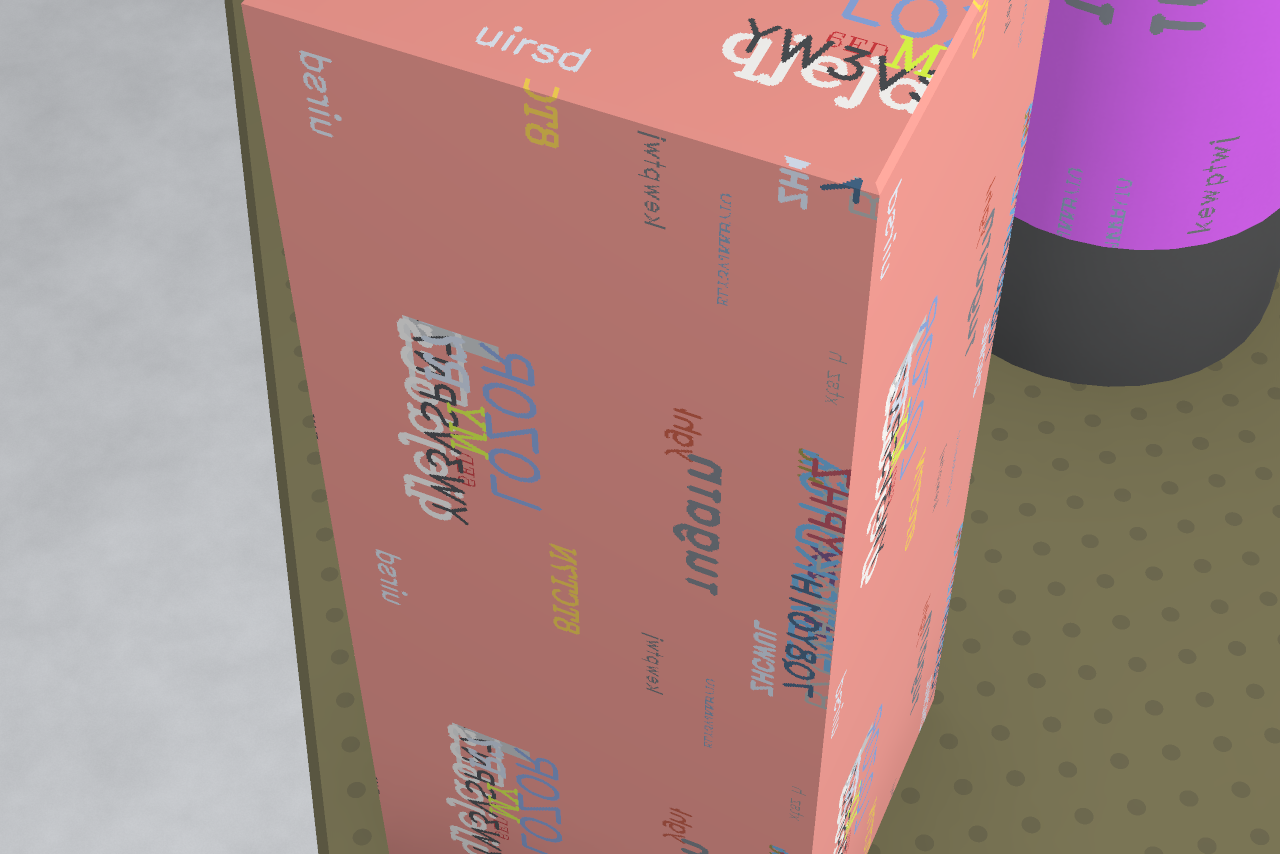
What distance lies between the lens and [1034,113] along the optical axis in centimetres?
43.2

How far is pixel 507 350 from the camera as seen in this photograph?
11.32 inches

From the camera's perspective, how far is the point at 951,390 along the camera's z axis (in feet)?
1.084

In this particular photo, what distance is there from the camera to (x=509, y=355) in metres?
0.288

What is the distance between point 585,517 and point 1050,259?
17.8 centimetres

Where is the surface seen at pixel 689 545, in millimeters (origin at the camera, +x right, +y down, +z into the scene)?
(6, 15, 302)

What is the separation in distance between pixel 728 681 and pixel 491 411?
5.3 centimetres

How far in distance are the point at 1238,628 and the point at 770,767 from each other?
143 mm

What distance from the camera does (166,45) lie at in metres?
1.645

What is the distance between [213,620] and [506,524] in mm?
1045

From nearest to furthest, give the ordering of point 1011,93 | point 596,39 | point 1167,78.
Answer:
point 596,39
point 1011,93
point 1167,78

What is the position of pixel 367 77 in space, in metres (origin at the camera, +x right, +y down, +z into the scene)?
(-0.030, -0.039, 0.262)

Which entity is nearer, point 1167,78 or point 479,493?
point 479,493

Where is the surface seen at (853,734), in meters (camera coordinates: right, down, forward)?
(0.032, 0.045, 0.347)

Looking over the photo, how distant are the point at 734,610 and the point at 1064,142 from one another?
160 mm

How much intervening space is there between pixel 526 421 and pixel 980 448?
190mm

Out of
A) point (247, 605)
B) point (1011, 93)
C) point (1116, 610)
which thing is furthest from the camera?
point (247, 605)

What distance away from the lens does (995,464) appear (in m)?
0.466

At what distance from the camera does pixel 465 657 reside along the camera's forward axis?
347 millimetres

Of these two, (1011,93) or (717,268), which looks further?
(1011,93)

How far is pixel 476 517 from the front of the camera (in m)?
0.318

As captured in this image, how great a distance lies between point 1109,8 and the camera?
40.6 centimetres

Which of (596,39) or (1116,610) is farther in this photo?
(1116,610)
